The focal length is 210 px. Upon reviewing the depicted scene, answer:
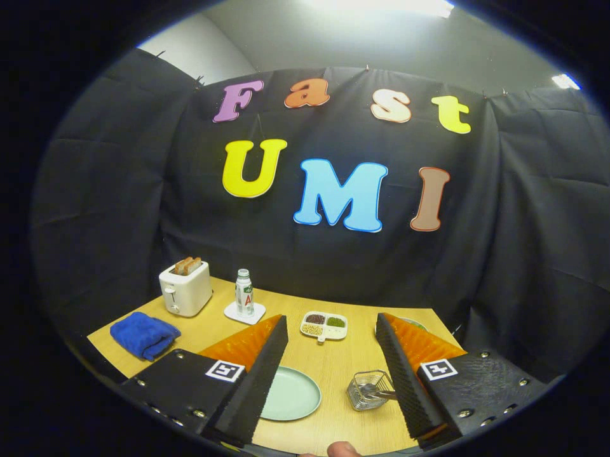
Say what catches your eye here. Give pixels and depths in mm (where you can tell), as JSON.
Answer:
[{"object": "bottle", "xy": [244, 293], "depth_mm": 634}, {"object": "wire cutlery holder", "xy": [368, 389]}, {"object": "pale green plate", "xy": [292, 395]}, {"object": "white toaster", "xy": [185, 289], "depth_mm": 568}, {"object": "folded blue cloth", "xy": [144, 334]}]

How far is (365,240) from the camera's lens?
80.3 centimetres

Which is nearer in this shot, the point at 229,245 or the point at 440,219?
the point at 440,219

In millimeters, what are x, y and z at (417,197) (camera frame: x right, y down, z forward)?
(443, -147, 739)

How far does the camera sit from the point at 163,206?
1086 millimetres

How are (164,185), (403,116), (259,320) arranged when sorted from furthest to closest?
(164,185) > (403,116) > (259,320)

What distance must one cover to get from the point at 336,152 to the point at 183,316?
928mm

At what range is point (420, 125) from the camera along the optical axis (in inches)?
27.51

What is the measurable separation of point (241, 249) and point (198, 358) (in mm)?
915

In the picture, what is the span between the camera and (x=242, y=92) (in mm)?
892

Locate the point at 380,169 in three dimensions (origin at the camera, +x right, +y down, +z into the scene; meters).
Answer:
(0.293, -0.276, 0.761)

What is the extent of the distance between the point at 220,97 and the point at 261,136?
0.52 meters

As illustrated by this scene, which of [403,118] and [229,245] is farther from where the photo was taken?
[229,245]

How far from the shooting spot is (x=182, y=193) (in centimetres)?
102.3

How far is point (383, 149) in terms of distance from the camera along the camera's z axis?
0.75 meters

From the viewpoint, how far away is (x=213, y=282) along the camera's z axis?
930 millimetres

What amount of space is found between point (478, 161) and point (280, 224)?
3.120ft

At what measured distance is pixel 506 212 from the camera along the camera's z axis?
55.3cm
